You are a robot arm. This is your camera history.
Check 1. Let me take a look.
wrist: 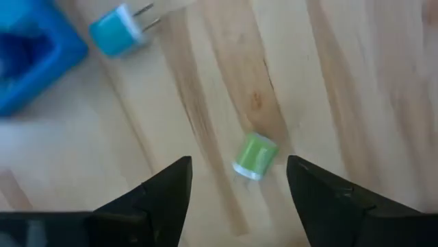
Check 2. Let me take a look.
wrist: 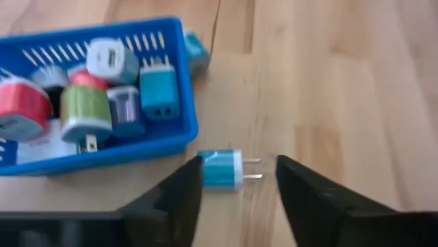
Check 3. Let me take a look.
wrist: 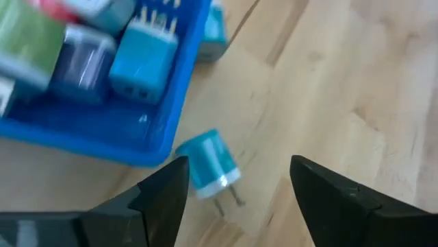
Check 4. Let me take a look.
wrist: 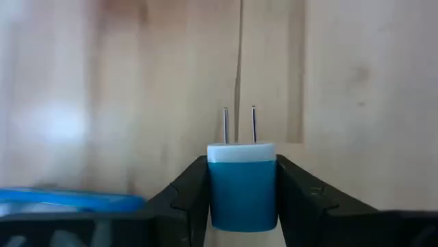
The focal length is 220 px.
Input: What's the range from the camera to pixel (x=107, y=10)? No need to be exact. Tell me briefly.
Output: Close to 186 millimeters.
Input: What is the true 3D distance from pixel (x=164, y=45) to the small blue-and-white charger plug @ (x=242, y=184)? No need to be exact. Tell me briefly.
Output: Straight line: 130 millimeters.
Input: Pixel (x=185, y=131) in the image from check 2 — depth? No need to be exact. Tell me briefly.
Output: Around 186 millimeters.
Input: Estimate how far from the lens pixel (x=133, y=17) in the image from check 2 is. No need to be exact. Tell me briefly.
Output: I'd estimate 267 millimeters.
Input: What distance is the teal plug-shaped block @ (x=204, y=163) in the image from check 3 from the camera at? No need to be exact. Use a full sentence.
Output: The teal plug-shaped block @ (x=204, y=163) in the image from check 3 sits about 133 millimeters away.
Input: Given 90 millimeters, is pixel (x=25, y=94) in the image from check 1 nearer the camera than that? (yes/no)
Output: no
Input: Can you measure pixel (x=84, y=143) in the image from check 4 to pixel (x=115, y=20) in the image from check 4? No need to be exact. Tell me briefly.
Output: roughly 106 millimeters
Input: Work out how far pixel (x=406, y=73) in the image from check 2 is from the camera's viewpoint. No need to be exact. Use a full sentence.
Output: Pixel (x=406, y=73) in the image from check 2 sits about 242 millimeters away.
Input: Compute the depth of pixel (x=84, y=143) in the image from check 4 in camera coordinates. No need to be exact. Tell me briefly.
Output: Estimated at 185 millimeters.
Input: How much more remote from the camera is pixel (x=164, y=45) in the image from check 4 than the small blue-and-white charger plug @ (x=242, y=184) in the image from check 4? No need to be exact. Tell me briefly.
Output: Roughly 84 millimeters farther from the camera.
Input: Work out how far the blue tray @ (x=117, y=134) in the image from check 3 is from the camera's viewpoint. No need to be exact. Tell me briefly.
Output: Roughly 146 millimeters.
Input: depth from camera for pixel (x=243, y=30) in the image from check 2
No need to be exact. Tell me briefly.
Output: I'd say 262 millimeters.
